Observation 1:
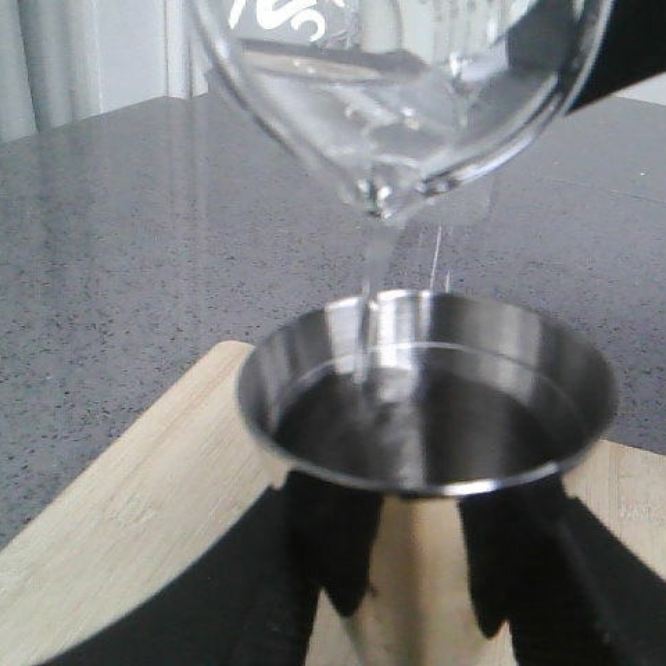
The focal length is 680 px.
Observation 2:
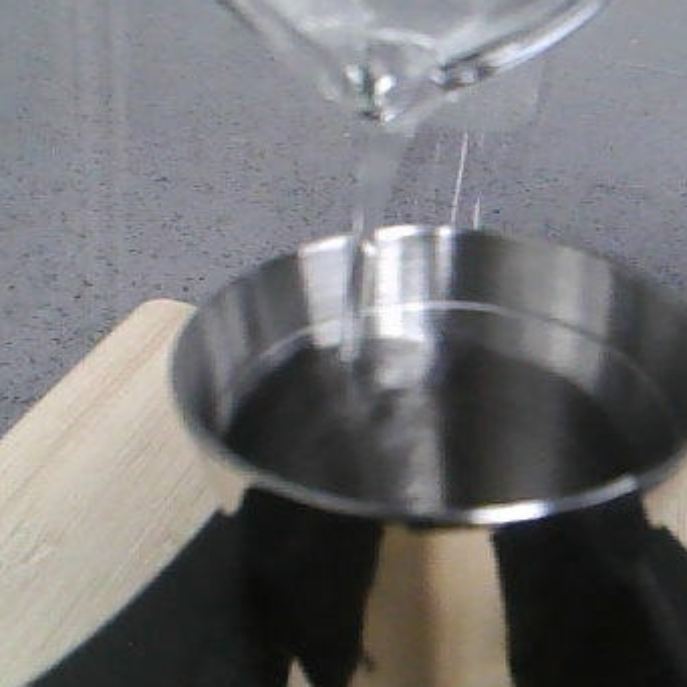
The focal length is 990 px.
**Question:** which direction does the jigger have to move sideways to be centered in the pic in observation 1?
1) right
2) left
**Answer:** 2

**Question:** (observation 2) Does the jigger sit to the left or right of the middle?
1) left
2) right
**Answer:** 2

